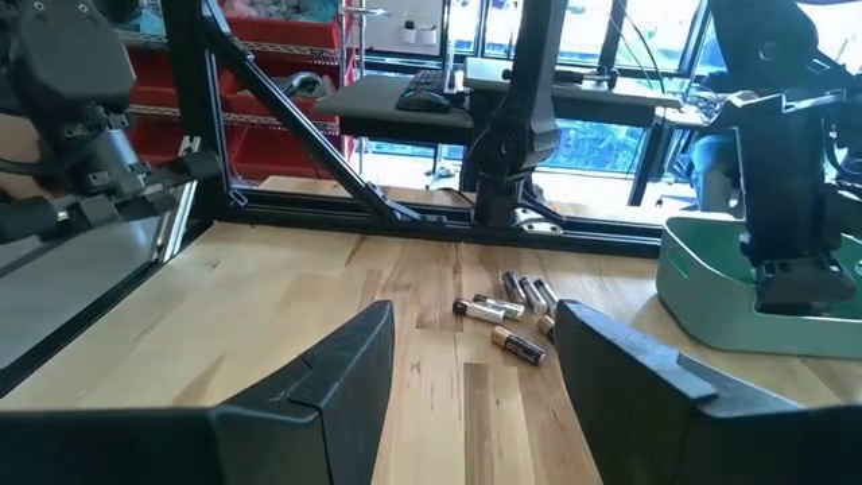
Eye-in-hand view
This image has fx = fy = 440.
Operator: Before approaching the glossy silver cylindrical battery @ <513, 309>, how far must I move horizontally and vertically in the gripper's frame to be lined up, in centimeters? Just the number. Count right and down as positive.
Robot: (6.0, 14.9)
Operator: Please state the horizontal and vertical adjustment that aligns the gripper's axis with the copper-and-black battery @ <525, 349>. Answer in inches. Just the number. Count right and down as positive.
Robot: (2.4, 6.2)
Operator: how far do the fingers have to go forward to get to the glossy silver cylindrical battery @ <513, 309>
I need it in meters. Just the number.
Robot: 0.269
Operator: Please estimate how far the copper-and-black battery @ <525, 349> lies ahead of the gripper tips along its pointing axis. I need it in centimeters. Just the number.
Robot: 21.5
